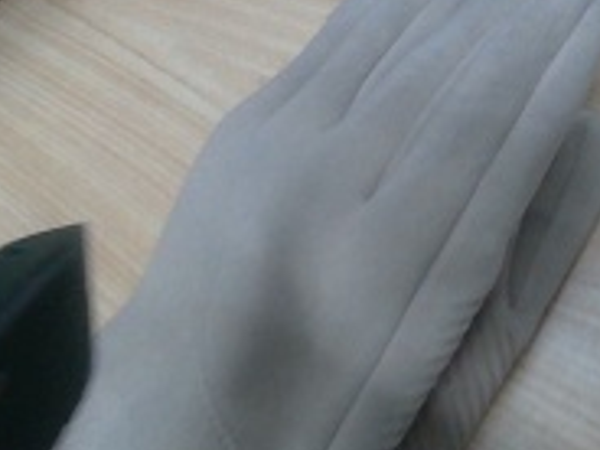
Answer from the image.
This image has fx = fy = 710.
Prompt: Could you figure out which of the spot at (151, 167) and the beige glove at pixel (363, 239) is farther away?
Response: The spot at (151, 167)

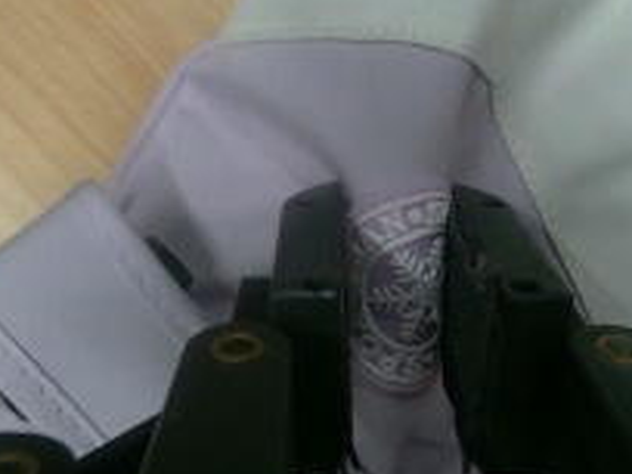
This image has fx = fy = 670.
Prompt: Could you figure out which of the spot at (540, 100) and the spot at (373, 162) is farther away?
Response: The spot at (540, 100)

